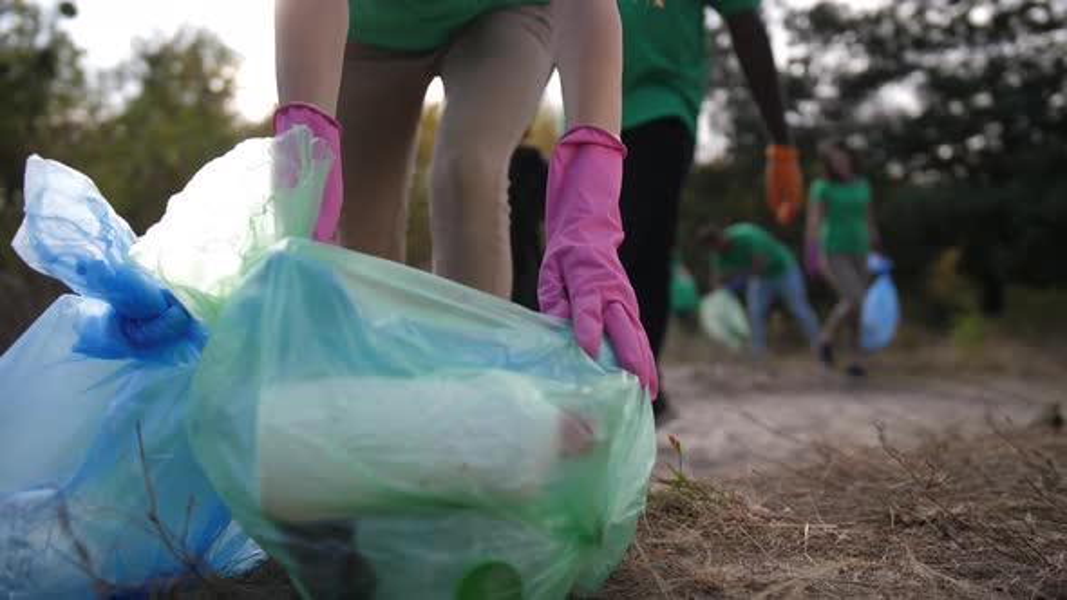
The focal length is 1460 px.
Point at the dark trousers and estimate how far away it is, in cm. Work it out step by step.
Pixel: (653, 215)
Edge pixels: (657, 120), (657, 358)
Size in the image = 358 − 120 = 238 px
Real size ≈ 68.0 cm
Distance from the camera = focal length × real size ÷ size in the image = 1460 × 68.0 ÷ 238 = 417.1 cm
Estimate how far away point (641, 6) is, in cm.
410.5
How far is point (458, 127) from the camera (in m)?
3.15
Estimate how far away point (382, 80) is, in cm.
334.3
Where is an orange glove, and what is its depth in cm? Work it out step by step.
Pixel: (783, 183)
Edge pixels: (778, 145), (785, 223)
Size in the image = √((785 − 778)² + (223 − 145)²) = 78 px
Real size ≈ 25.2 cm
Distance from the camera = focal length × real size ÷ size in the image = 1460 × 25.2 ÷ 78 = 471.7 cm
